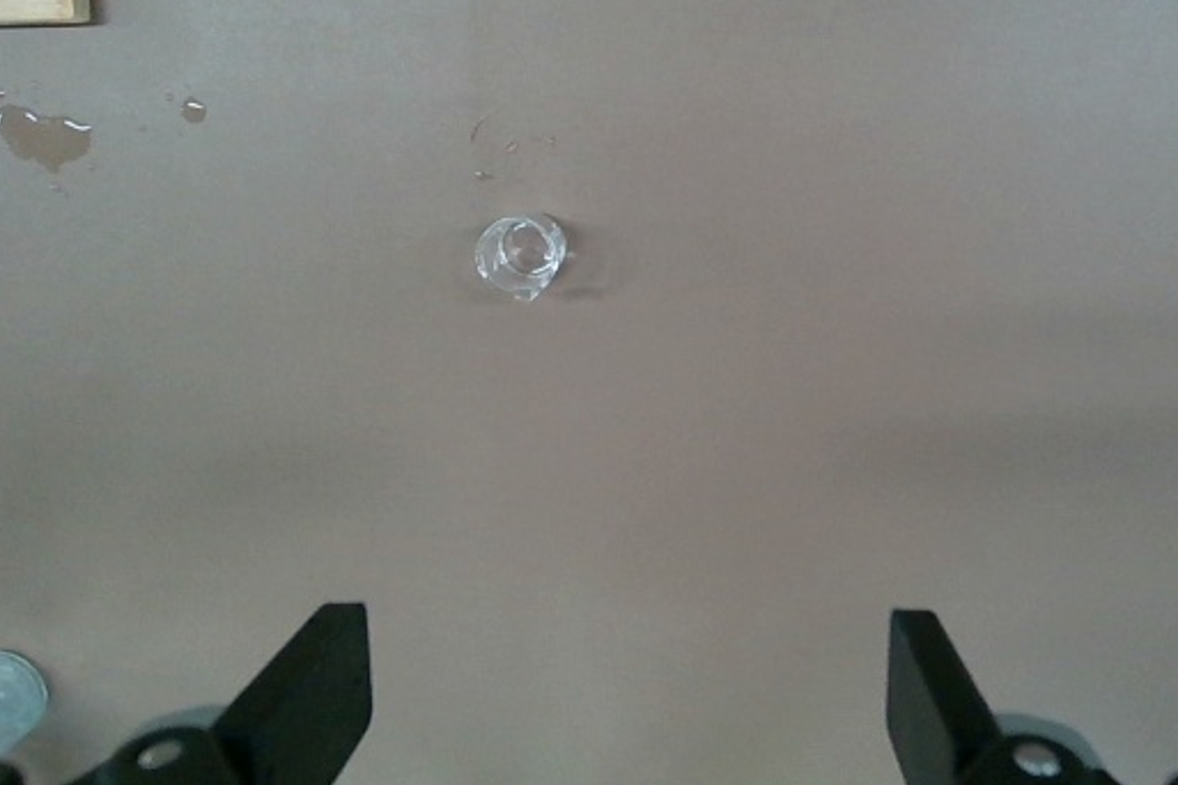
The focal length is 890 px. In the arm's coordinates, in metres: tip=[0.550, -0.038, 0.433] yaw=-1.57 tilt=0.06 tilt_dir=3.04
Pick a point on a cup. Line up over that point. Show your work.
Cup: at (522, 253)
Spot straight below the gripper: (675, 279)
Offset right in the picture ≈ -0.101 m
Offset up in the picture ≈ 0.019 m
Picture right, in the arm's axes = (cos(yaw), sin(yaw)) = (cos(-1.57), sin(-1.57)) = (0.001, -1.000)
Picture up, in the arm's axes = (-sin(yaw), cos(yaw)) = (1.000, 0.001)
Move = offset right × picture right + offset up × picture up = -0.101 × (0.001, -1.000) + 0.019 × (1.000, 0.001) = (0.019, 0.101) m
New position = tip + move = (0.550, -0.038) + (0.019, 0.101) = (0.569, 0.063) m
Length of the move = √(0.019² + 0.101²) = 0.103 m
Lined up before moving (within 0.02 m)? 0.103 ≥ 0.02, so no
